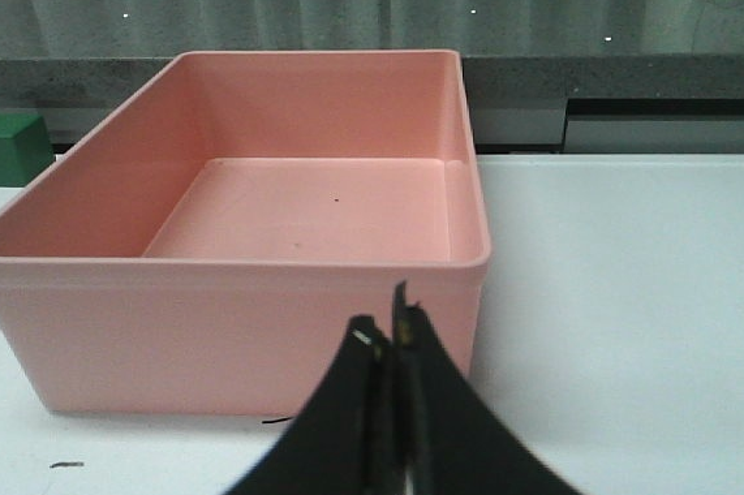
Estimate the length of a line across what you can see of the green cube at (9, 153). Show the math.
Physical size ≈ 6.6 cm
Edges: (9, 113), (9, 185)
Size in pixels = 185 - 113 = 72 px
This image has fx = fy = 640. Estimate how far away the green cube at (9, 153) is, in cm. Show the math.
Distance from the camera = focal length * physical size / size in pixels = 640 * 6.6 / 72 = 58.7 cm
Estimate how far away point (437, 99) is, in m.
0.561
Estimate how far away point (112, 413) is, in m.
0.335
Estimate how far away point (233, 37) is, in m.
0.635
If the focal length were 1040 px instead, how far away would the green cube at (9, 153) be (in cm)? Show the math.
Distance from the camera = focal length * physical size / size in pixels = 1040 * 6.6 / 72 = 95.3 cm
